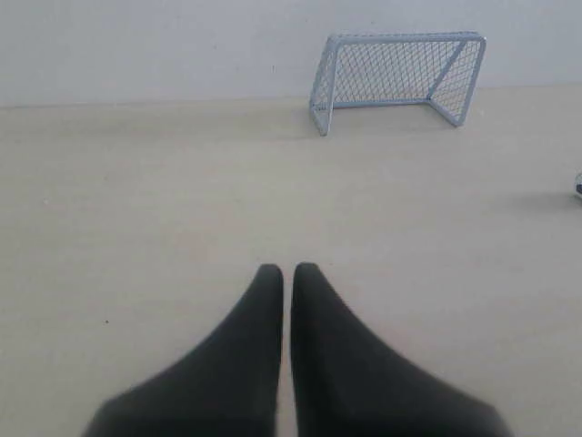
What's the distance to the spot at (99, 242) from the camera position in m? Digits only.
0.416
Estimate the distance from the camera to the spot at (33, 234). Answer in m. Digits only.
0.424
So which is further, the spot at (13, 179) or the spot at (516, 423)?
spot at (13, 179)
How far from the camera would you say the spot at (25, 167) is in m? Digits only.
0.519
